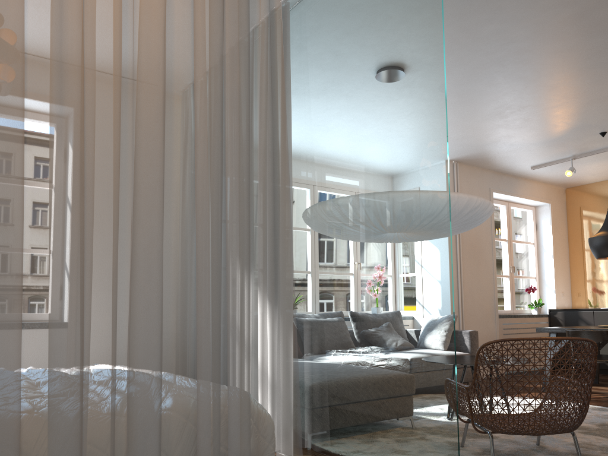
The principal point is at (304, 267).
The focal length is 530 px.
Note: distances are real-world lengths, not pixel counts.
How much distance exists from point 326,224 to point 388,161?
556 mm

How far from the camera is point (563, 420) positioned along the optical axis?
275 centimetres

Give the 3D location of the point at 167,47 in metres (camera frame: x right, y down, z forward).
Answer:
(-0.41, -0.67, 1.59)

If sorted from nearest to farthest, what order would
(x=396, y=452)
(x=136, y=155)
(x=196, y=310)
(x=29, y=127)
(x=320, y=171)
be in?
1. (x=29, y=127)
2. (x=136, y=155)
3. (x=196, y=310)
4. (x=396, y=452)
5. (x=320, y=171)

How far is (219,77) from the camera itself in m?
1.61

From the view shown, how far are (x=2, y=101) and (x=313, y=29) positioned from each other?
227cm

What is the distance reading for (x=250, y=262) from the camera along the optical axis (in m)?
1.64

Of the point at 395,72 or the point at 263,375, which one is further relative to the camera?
the point at 395,72

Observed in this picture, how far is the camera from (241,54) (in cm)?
167

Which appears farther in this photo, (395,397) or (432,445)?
(395,397)

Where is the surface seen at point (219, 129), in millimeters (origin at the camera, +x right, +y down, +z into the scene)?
(-256, -421, 1598)

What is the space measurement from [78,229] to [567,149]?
20.8 feet

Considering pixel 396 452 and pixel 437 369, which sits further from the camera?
pixel 396 452

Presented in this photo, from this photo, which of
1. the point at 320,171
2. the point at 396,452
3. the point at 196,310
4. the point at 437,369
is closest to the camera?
the point at 196,310

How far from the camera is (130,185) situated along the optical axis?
1.50m

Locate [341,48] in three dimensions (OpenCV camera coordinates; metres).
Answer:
(0.20, -1.21, 2.90)

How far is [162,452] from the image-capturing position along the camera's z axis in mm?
1485

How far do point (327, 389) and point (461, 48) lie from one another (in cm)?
269

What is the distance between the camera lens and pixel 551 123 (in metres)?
5.42

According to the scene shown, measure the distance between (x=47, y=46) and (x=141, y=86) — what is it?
0.80 ft

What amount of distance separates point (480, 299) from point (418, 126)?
16.1 feet

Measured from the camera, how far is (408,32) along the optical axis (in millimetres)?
2480

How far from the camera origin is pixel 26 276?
1.29m
